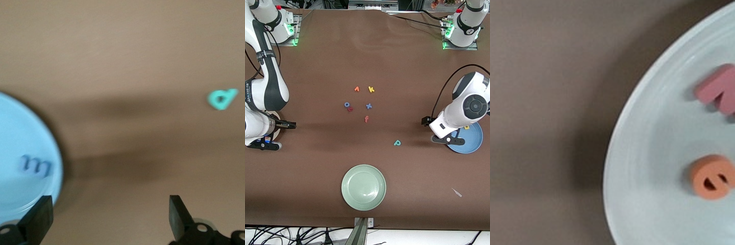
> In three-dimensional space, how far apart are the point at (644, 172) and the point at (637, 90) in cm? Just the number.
5.8
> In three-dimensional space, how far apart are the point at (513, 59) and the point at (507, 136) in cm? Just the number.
4.3
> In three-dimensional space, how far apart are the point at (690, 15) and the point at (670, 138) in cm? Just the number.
6.6
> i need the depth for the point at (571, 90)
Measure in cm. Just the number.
26.1
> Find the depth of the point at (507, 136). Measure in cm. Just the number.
26.4
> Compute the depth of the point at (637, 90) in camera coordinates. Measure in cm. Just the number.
24.1
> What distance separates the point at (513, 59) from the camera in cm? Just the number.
24.8
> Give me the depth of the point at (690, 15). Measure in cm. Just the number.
26.0
